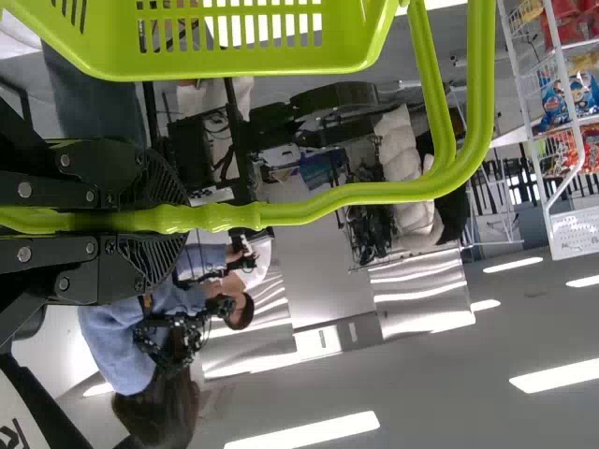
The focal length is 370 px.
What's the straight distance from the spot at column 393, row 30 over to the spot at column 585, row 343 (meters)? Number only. 3.46
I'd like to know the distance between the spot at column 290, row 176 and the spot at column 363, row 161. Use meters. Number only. 1.61
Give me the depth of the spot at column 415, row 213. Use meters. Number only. 3.38
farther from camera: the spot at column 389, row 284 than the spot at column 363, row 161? Yes.
